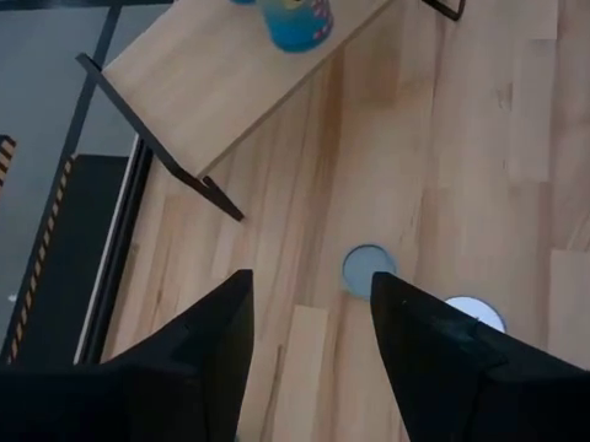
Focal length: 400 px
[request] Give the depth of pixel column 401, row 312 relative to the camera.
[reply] roughly 8.6 cm
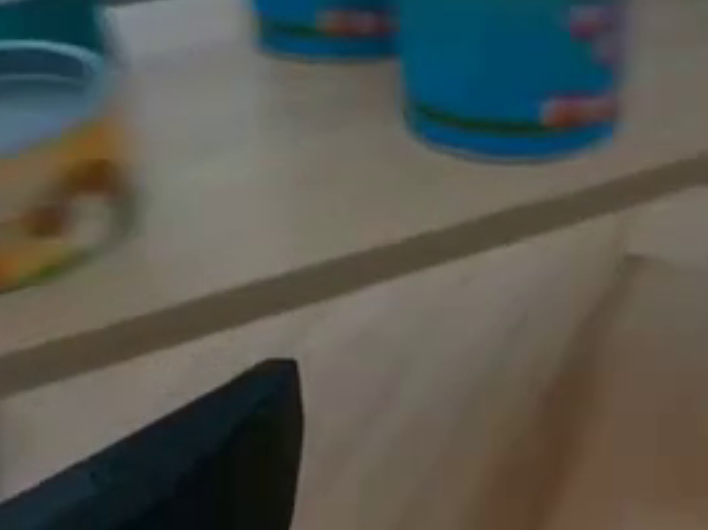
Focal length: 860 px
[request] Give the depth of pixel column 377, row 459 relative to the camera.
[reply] roughly 34.2 cm
